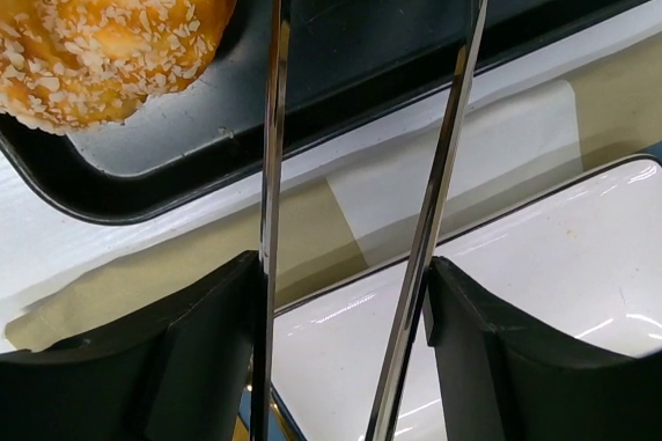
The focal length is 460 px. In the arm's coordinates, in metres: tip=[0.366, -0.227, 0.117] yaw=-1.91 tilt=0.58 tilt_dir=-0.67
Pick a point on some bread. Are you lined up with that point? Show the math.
Bread: pixel (110, 19)
Spot straight below the gripper: (313, 188)
Offset right in the image: about -0.064 m
Offset up in the image: about 0.075 m
Image right, in the arm's axes = (cos(yaw), sin(yaw)) = (cos(-1.91), sin(-1.91)) = (-0.333, -0.943)
Image up, in the arm's axes = (-sin(yaw), cos(yaw)) = (0.943, -0.333)
Move = offset right * image right + offset up * image up = -0.064 * (-0.333, -0.943) + 0.075 * (0.943, -0.333) = (0.092, 0.035) m
New position = tip + move = (0.366, -0.227) + (0.092, 0.035) = (0.458, -0.192) m
Length of the move = sqrt(0.092^2 + 0.035^2) = 0.098 m
Lined up (within 0.02 m)? 0.098 >= 0.02, so no
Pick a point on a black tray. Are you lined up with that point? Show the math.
Black tray: pixel (373, 41)
Spot straight below the gripper: (313, 188)
Offset right in the image: about 0.032 m
Offset up in the image: about 0.072 m
Image right, in the arm's axes = (cos(yaw), sin(yaw)) = (cos(-1.91), sin(-1.91)) = (-0.333, -0.943)
Image up, in the arm's axes = (-sin(yaw), cos(yaw)) = (0.943, -0.333)
Move = offset right * image right + offset up * image up = 0.032 * (-0.333, -0.943) + 0.072 * (0.943, -0.333) = (0.057, -0.054) m
New position = tip + move = (0.366, -0.227) + (0.057, -0.054) = (0.423, -0.281) m
Length of the move = sqrt(0.057^2 + (-0.054)^2) = 0.079 m
Lined up (within 0.02 m)? 0.079 >= 0.02, so no
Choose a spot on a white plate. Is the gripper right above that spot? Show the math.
White plate: pixel (583, 258)
Spot straight below the gripper: (313, 188)
Offset right in the image: about 0.163 m
Offset up in the image: about -0.051 m
Image right, in the arm's axes = (cos(yaw), sin(yaw)) = (cos(-1.91), sin(-1.91)) = (-0.333, -0.943)
Image up, in the arm's axes = (-sin(yaw), cos(yaw)) = (0.943, -0.333)
Move = offset right * image right + offset up * image up = 0.163 * (-0.333, -0.943) + (-0.051) * (0.943, -0.333) = (-0.102, -0.137) m
New position = tip + move = (0.366, -0.227) + (-0.102, -0.137) = (0.264, -0.364) m
Length of the move = sqrt((-0.102)^2 + (-0.137)^2) = 0.171 m
Lined up (within 0.02 m)? 0.171 >= 0.02, so no
